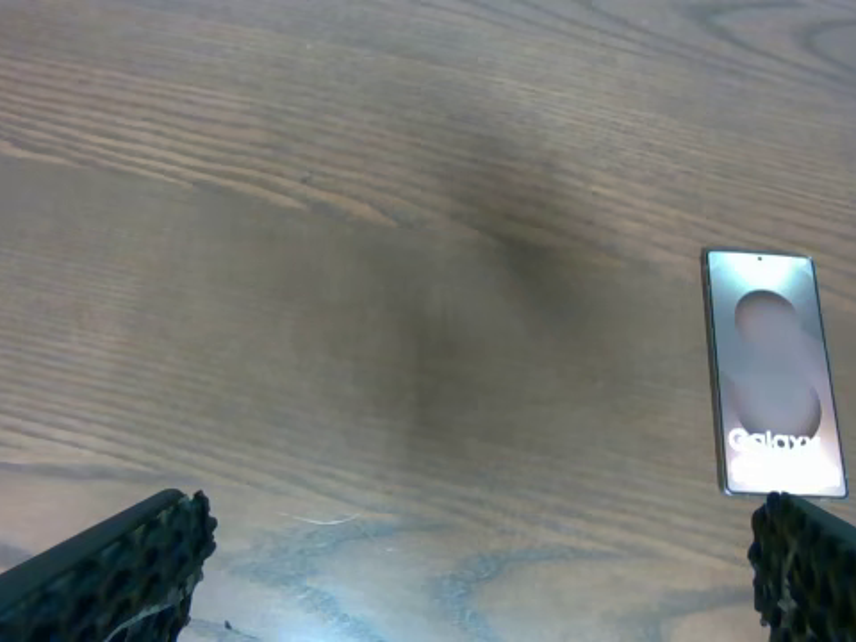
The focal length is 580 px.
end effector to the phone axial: 24.5 cm
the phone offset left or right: 18.9 cm to the right
